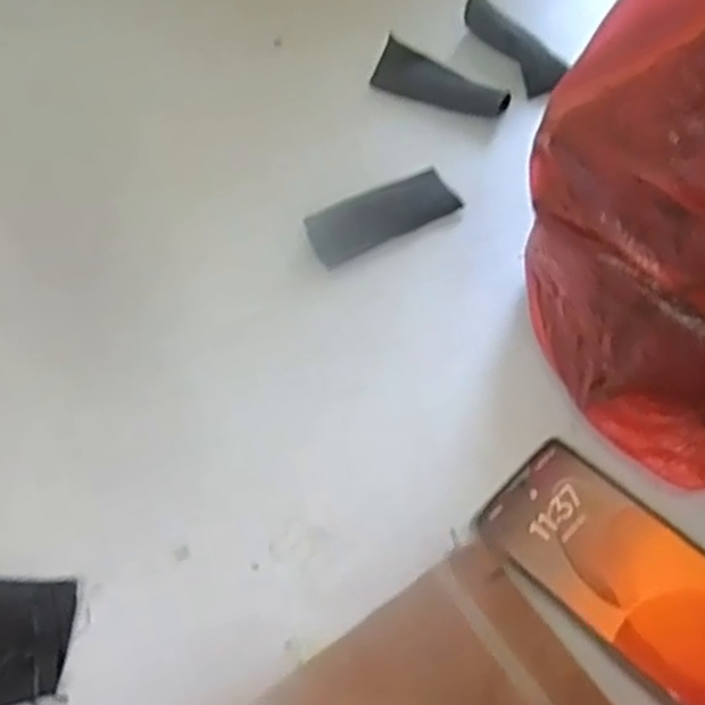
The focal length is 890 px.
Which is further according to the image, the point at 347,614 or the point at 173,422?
the point at 173,422

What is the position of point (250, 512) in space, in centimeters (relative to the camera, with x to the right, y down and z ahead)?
(-5.5, 8.7, 49.6)

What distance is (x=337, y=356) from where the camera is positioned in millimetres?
550

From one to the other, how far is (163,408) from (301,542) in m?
0.126

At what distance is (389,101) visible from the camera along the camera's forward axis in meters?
0.667

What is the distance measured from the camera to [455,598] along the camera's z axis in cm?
44.7

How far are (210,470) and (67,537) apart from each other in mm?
81

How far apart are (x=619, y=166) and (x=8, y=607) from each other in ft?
1.203

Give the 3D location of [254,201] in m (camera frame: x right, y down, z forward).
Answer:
(-0.069, -0.107, 0.633)

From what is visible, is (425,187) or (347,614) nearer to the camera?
(347,614)

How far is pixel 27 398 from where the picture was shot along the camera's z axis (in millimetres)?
551

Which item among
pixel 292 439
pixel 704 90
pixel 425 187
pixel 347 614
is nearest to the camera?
pixel 704 90

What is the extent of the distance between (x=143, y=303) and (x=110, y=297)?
0.075ft

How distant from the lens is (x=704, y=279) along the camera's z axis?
0.403 meters

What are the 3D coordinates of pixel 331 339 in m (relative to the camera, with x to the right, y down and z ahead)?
(-0.013, -0.008, 0.558)

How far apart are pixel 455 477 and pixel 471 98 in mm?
308

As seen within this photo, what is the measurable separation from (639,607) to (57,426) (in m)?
0.340

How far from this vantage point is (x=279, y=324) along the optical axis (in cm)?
57.1

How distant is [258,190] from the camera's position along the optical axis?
2.092 feet

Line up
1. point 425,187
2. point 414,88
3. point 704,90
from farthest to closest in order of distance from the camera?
1. point 414,88
2. point 425,187
3. point 704,90

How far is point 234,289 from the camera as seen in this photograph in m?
0.593

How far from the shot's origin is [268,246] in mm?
612

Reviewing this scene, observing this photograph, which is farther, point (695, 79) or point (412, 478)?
point (412, 478)
